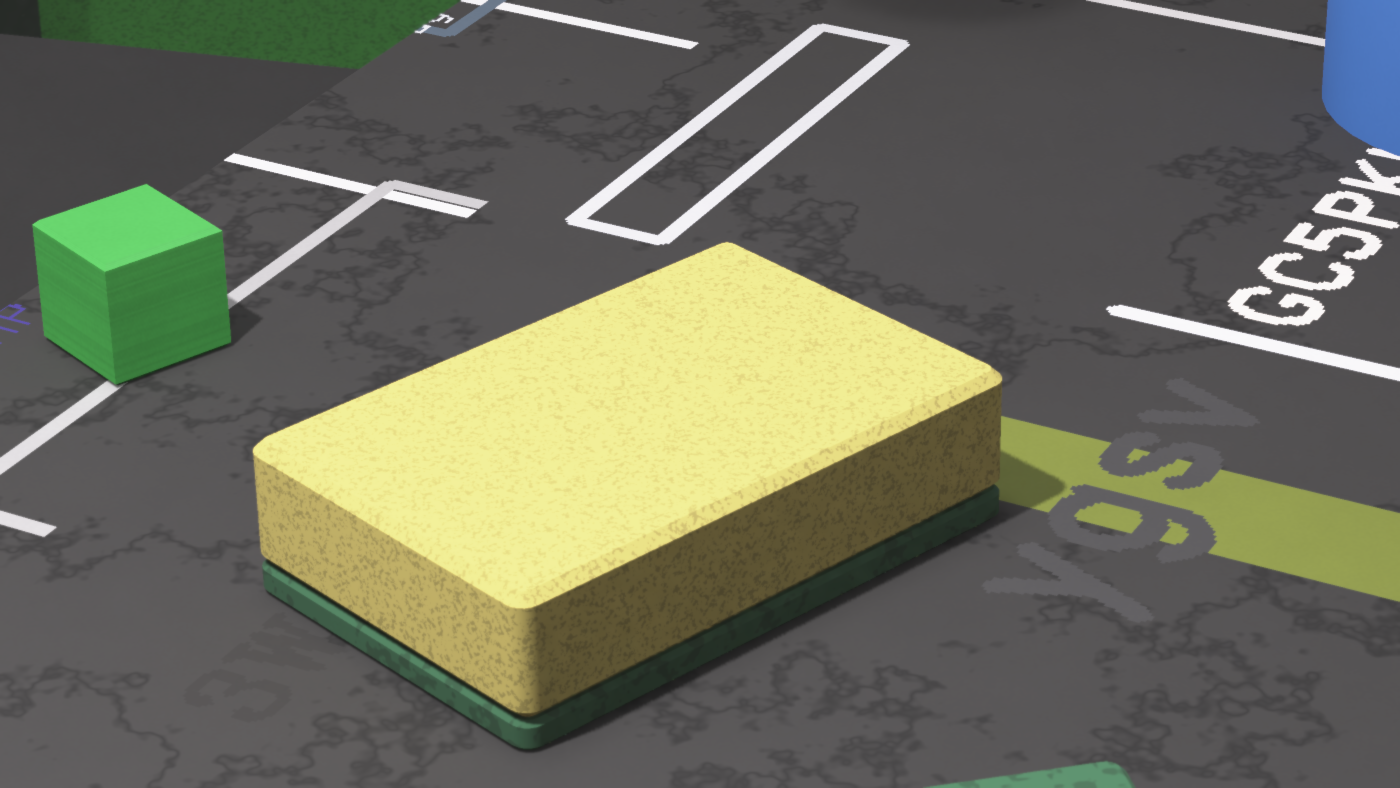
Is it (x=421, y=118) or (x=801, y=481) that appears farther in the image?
(x=421, y=118)

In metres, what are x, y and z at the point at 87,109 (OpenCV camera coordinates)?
(-0.137, -0.064, 0.893)

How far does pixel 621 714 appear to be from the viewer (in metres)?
0.67

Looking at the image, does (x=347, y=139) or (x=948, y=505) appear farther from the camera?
(x=347, y=139)

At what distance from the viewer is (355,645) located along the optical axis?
689 millimetres

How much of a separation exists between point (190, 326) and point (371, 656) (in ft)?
0.38

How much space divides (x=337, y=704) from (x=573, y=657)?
0.04m

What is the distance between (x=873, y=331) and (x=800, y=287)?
0.072 feet

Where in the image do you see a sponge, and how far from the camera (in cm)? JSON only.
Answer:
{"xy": [626, 489], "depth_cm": 67.7}

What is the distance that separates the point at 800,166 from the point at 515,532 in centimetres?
21.2

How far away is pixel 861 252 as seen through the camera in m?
0.82

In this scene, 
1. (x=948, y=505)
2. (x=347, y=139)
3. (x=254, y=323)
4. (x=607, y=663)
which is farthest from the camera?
(x=347, y=139)

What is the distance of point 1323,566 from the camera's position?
71.0cm

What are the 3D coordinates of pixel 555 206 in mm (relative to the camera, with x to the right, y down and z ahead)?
(-31, -40, 842)

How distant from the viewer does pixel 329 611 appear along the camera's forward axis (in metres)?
0.69

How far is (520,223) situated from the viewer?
835 mm

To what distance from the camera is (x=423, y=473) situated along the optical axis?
683 millimetres

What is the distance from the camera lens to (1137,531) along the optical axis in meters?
0.72
